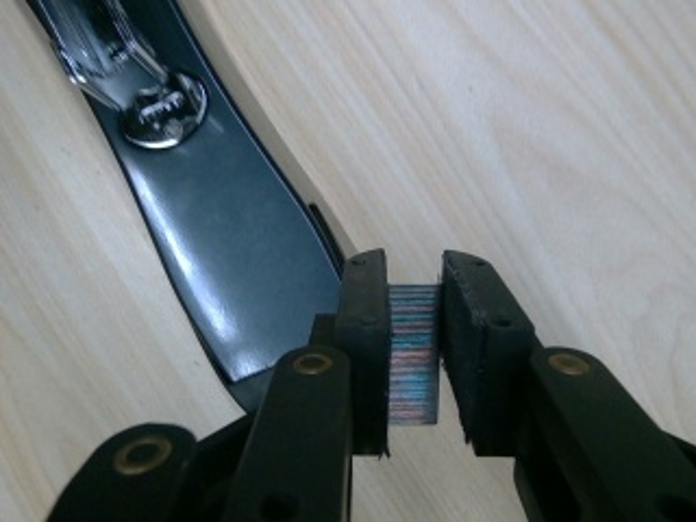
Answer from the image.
**How far back from the lens is the round bright anvil plate seen at (164,107)?**
approximately 5.8in

**What's the depth of the spot at pixel (138,162) in this frame?**
approximately 5.8in

**I'd like to know the distance between the round bright anvil plate seen at (164,107) and the spot at pixel (138,162).**
approximately 0.7in

**depth from camera for the spot at pixel (468,157)**
approximately 6.2in

**which one closer to camera, the spot at pixel (692,357) or the spot at pixel (318,368)?**
the spot at pixel (318,368)

**Find the distance between the spot at pixel (240,255) and the camera.**
approximately 5.7in

**what is distance between the spot at pixel (294,307) and the spot at pixel (318,368)**
approximately 2.9in

**dist the spot at pixel (240,255) to the spot at pixel (692,357)?**
approximately 5.9in

